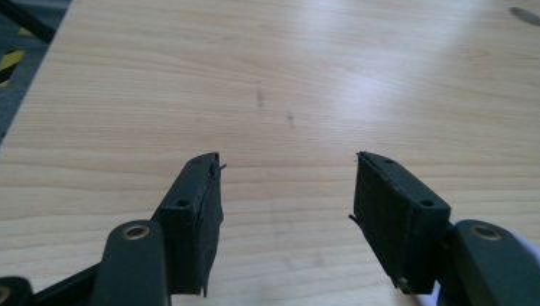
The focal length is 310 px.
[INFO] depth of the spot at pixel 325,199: 187 mm
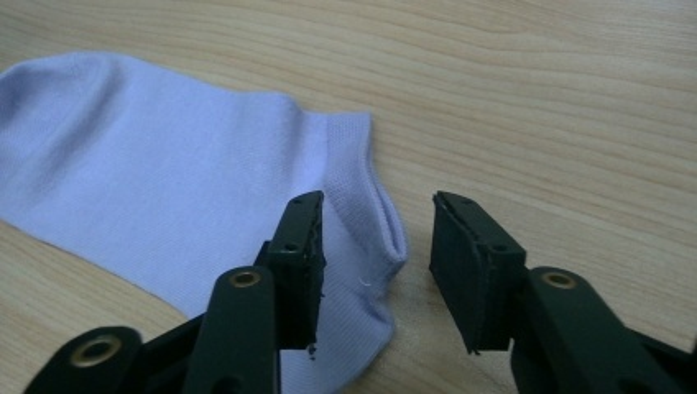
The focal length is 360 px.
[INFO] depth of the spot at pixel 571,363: 50 mm
